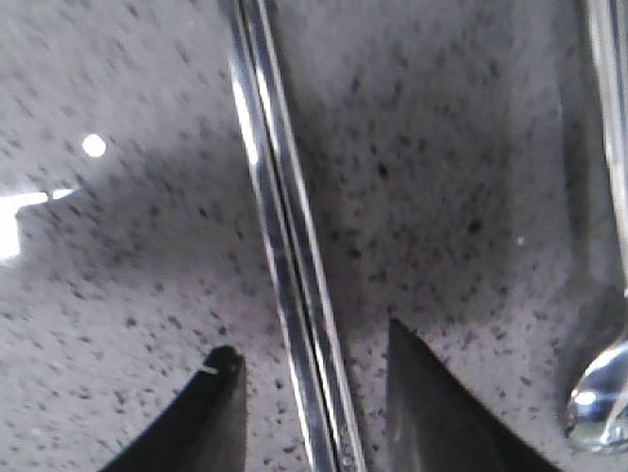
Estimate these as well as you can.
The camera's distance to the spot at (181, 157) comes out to 137 mm.
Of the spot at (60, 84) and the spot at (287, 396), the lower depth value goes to the spot at (60, 84).
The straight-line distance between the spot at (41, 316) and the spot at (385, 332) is 80 mm.
